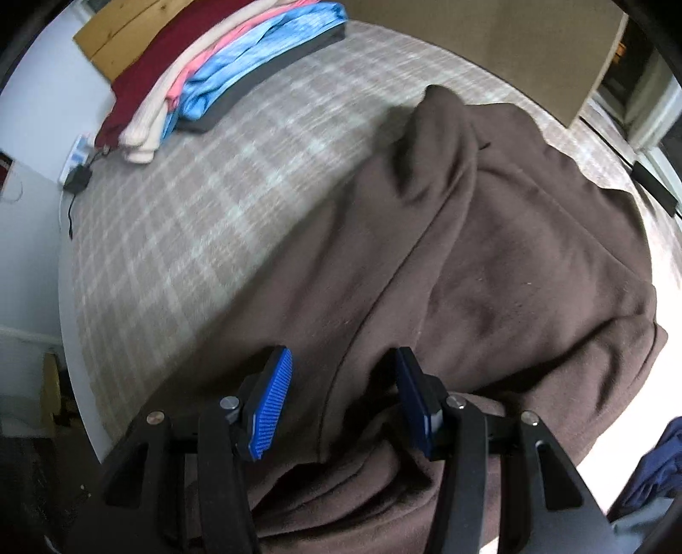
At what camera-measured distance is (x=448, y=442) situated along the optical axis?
0.063m

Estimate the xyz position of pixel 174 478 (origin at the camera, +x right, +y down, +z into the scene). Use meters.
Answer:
(-0.047, 0.054, 0.048)

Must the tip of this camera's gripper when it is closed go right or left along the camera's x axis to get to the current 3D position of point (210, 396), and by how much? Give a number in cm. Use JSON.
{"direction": "left", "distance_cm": 7.4}

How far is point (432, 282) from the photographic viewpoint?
121 millimetres

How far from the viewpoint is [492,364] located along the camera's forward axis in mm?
112

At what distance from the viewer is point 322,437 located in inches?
4.23

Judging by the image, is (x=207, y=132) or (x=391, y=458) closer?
(x=391, y=458)

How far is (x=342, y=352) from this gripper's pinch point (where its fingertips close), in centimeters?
1.6

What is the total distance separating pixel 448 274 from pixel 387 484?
10.5 cm

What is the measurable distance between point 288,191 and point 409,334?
114 mm

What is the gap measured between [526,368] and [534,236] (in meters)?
0.073

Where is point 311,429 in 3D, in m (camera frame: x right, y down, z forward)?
(-0.014, 0.065, 0.109)

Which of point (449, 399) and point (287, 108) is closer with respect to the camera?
point (449, 399)

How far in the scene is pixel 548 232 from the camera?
4.60 inches

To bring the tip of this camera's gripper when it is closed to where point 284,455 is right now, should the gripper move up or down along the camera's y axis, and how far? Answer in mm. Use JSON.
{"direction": "down", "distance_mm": 44}

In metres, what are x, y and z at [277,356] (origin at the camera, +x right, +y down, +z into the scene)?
(-0.028, 0.029, 0.108)

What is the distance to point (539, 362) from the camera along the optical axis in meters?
0.106

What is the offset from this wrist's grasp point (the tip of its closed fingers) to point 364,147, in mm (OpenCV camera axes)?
(14, -132, 28)

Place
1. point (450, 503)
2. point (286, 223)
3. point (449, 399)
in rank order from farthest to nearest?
point (286, 223)
point (449, 399)
point (450, 503)

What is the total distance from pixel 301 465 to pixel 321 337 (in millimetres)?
66

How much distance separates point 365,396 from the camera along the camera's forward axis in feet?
0.376

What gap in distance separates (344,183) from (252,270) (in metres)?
0.077

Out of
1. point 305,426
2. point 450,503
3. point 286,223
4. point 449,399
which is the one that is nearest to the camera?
point 450,503

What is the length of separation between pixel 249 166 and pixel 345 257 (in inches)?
4.41

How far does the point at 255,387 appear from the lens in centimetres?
8.6

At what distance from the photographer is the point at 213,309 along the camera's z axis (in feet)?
0.496
